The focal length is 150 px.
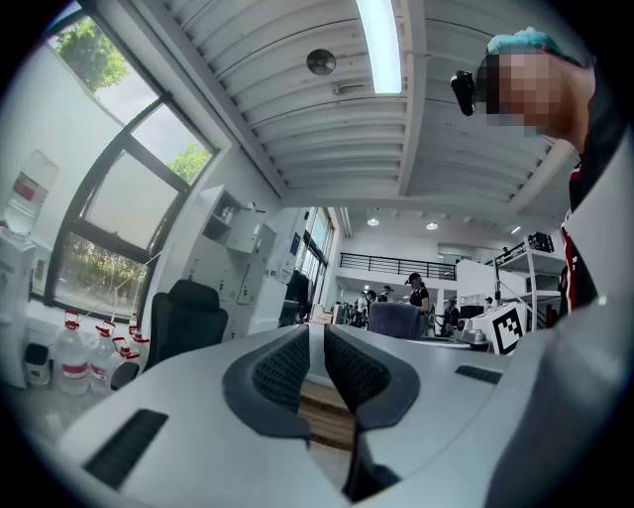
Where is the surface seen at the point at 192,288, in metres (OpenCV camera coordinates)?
(-0.893, 0.249, 0.861)

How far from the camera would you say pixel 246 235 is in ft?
4.123

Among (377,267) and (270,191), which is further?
(377,267)

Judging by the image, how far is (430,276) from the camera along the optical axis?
5.744 metres

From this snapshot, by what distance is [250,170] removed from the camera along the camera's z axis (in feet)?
6.151

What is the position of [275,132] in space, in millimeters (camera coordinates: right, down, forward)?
(-568, -1570, 1609)

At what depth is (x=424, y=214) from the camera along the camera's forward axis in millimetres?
5839

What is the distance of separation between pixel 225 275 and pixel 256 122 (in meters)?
1.881

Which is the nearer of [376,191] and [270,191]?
[376,191]

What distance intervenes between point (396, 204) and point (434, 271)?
576.3 centimetres

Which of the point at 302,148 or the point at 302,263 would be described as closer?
the point at 302,148

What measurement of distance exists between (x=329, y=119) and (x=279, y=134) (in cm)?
68.6

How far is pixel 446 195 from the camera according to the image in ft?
5.824

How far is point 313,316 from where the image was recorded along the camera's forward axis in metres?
5.448

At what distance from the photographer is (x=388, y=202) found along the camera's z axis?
209.0cm

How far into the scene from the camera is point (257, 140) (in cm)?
171.0

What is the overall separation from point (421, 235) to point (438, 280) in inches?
86.88
